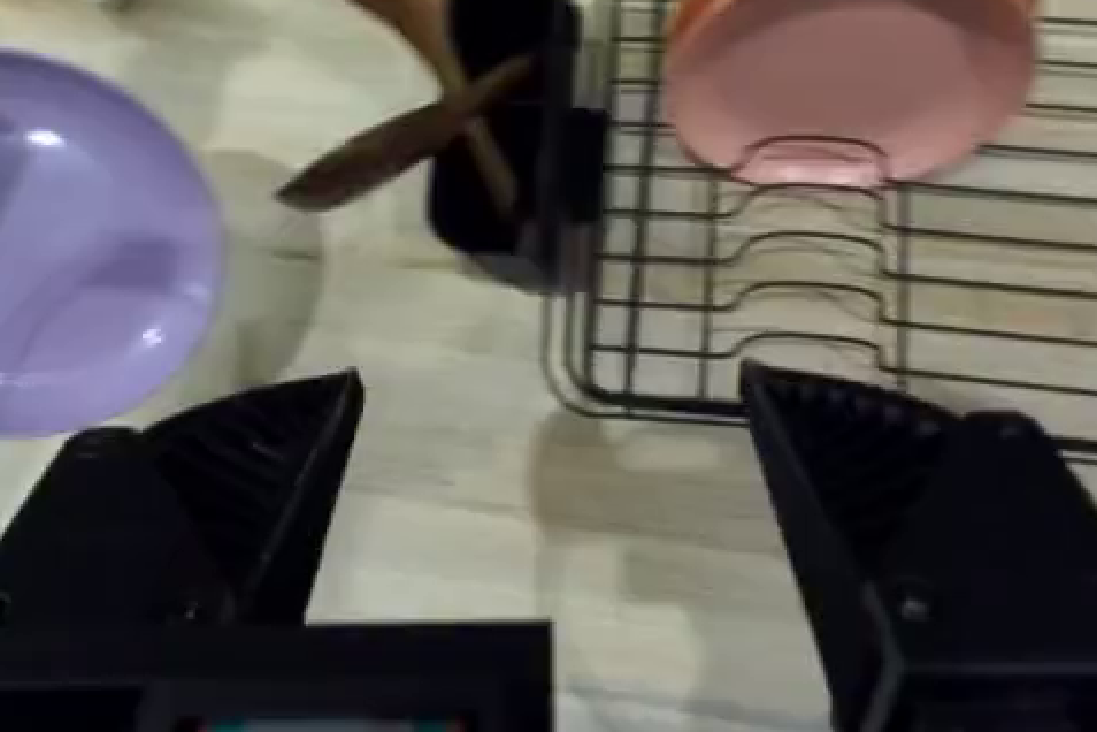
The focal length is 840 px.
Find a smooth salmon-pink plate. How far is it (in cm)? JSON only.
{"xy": [863, 51], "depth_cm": 41.6}
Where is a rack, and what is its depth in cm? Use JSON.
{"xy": [1038, 284], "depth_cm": 48.2}
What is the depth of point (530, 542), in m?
0.480
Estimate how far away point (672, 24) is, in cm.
40.8
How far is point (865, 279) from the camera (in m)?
0.490
